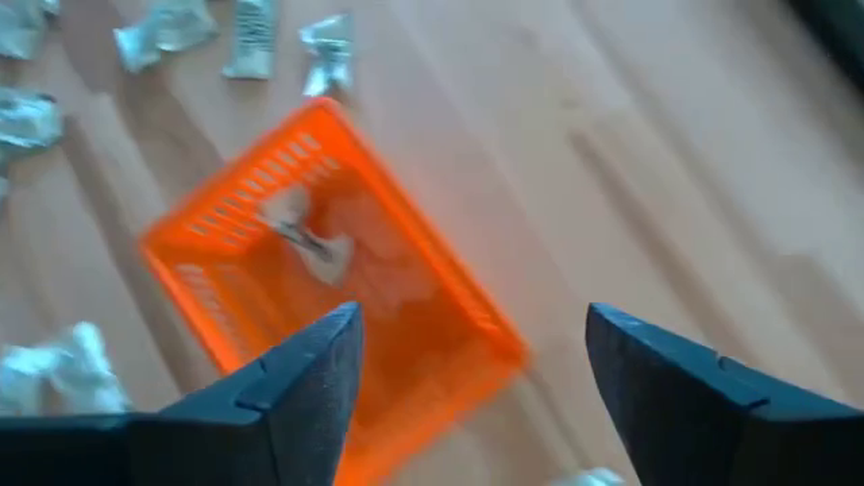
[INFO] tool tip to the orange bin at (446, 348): 5.3 in
